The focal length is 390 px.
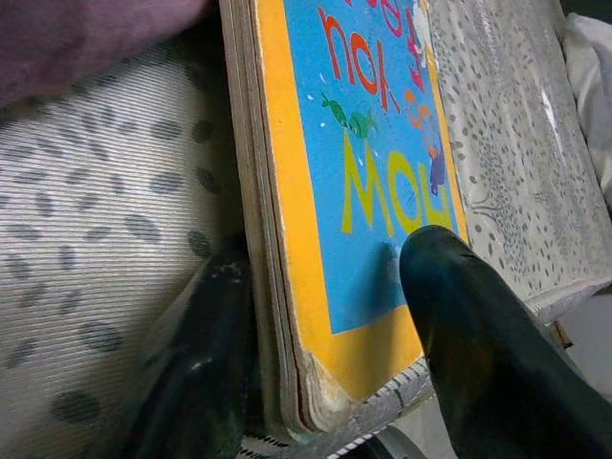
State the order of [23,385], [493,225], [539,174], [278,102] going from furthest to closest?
[539,174], [493,225], [278,102], [23,385]

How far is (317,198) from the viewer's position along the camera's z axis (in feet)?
0.312

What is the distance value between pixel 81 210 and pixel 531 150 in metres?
0.364

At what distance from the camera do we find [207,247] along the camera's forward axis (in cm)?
9.8

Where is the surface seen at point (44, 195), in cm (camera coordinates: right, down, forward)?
(-5.3, -0.7, 7.8)

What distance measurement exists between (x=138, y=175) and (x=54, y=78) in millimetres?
25

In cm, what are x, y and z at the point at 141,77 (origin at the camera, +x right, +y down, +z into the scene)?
(-4.2, -3.8, 9.7)

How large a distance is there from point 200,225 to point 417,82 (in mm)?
134

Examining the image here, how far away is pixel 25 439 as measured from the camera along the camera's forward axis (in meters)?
0.067

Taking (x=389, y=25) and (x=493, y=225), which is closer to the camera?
(x=389, y=25)

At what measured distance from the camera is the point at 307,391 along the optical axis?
2.95 inches

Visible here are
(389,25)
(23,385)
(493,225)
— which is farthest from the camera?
(493,225)

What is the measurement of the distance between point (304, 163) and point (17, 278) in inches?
2.46

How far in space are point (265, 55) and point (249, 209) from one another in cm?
3.7

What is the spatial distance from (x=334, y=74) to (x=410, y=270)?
6.3 centimetres

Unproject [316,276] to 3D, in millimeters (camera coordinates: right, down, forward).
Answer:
(2, 11, 87)

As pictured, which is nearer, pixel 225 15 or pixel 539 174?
pixel 225 15

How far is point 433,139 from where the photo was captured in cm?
18.3

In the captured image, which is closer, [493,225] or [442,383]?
[442,383]

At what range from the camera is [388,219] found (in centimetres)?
12.3

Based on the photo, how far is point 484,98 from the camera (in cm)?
28.2

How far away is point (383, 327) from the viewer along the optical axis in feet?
0.345

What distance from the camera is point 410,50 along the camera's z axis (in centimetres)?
18.5
